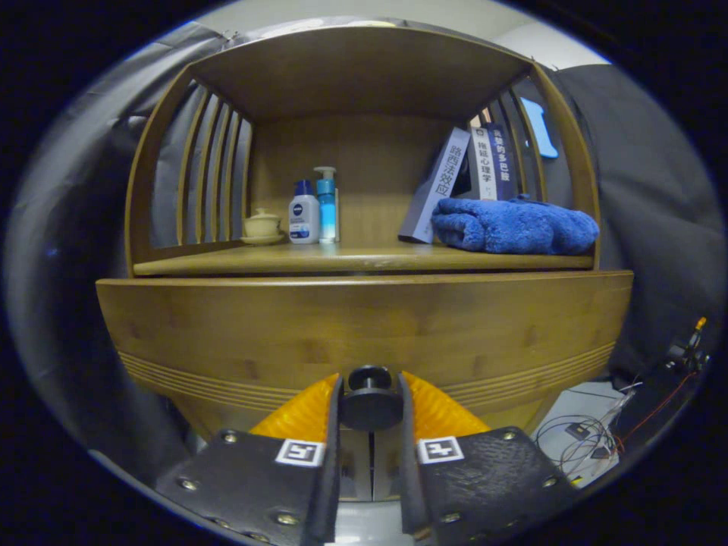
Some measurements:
[INFO] camera-to-point at <220, 216> distance: 41.0 cm
[INFO] the brown wooden cabinet near <366, 318> depth (from camera): 14.7 cm
[INFO] the point at <309, 380> camera depth: 15.4 cm
[INFO] the point at <455, 324> depth estimate: 14.8 cm
[INFO] the point at <245, 157> depth value: 47.0 cm
[INFO] Euclidean distance the point at <220, 216> to the brown wooden cabinet near <366, 318>: 41.4 cm
